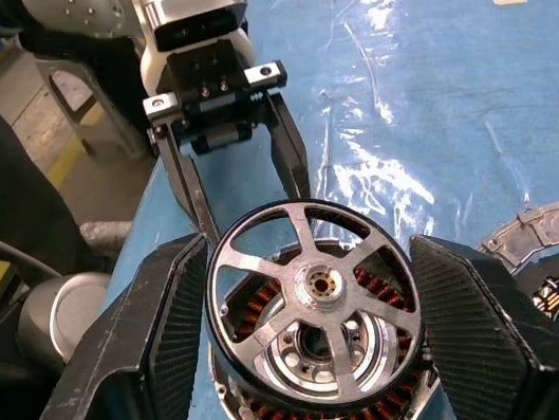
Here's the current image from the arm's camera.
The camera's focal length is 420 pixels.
The spoked rotor located at (314, 294) sits 15.2 cm from the camera.
Seen from the camera, the point at (166, 84) lies at a depth of 21.2 cm.
In camera coordinates, the point at (228, 208) has a depth of 27.1 cm.
The distance between the camera and the point at (396, 188) comes out to 26.3 cm.
